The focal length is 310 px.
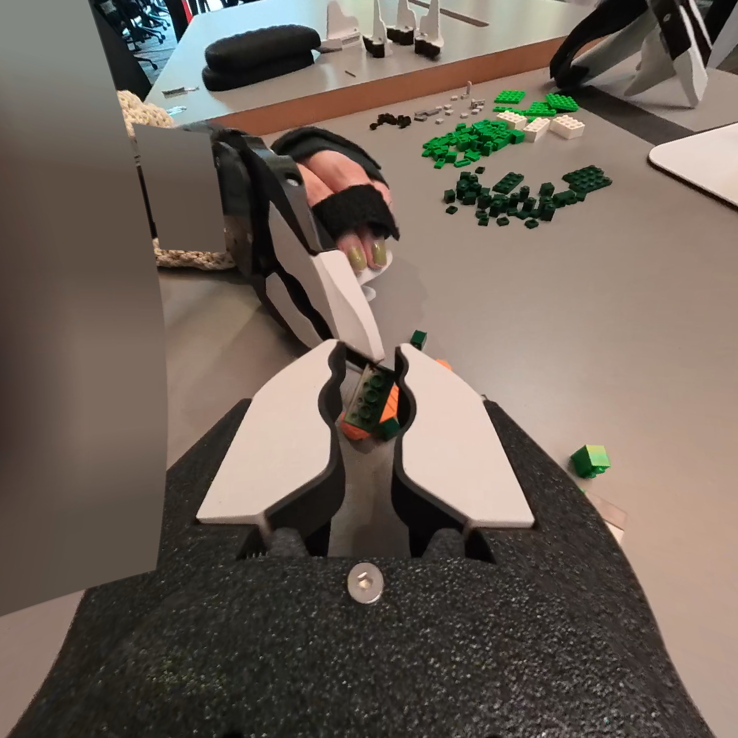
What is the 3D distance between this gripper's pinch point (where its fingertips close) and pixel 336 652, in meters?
0.112

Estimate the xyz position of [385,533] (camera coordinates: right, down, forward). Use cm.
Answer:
(0.8, 7.8, 14.6)

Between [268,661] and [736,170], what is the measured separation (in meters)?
0.444

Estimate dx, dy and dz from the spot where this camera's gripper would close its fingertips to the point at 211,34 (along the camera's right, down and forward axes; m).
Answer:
(-0.402, -0.844, 0.647)

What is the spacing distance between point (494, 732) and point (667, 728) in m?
0.024

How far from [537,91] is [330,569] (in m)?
0.597

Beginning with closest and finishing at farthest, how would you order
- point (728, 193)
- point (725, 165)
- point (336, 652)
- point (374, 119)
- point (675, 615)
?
point (336, 652)
point (675, 615)
point (728, 193)
point (725, 165)
point (374, 119)

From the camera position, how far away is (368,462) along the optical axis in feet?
0.544

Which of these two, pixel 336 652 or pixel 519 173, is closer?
pixel 336 652

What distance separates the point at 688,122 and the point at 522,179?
0.661 feet

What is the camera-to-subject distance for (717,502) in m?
0.137

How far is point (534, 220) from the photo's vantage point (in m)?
0.259

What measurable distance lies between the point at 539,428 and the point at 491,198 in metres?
0.230

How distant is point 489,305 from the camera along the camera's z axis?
21.8cm

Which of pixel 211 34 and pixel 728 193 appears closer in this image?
pixel 728 193

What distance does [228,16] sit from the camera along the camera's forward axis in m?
0.938

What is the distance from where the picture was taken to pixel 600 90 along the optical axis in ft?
1.297

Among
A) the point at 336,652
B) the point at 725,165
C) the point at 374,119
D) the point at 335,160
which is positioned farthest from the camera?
the point at 374,119

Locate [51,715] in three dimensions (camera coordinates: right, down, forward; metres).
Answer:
(-0.041, 0.045, 0.040)

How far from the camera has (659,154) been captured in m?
0.290

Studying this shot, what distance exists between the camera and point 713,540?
13.0 centimetres

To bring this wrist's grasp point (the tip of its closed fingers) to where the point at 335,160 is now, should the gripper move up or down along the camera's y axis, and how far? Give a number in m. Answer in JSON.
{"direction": "up", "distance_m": 0.101}

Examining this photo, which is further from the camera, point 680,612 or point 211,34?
point 211,34

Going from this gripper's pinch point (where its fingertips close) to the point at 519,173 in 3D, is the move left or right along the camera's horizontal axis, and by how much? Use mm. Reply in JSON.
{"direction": "right", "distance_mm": 150}

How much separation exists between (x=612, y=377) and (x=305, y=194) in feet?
0.628

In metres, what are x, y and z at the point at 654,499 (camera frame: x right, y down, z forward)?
(0.130, 0.060, 0.141)

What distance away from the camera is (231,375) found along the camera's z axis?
0.687 ft
